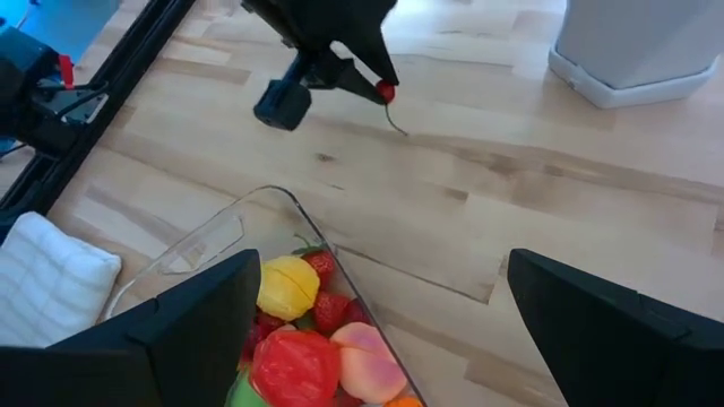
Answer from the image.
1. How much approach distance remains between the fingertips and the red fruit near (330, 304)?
Approx. 15.5 cm
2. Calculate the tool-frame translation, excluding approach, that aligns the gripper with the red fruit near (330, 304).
3.5 cm to the left; 12.9 cm down
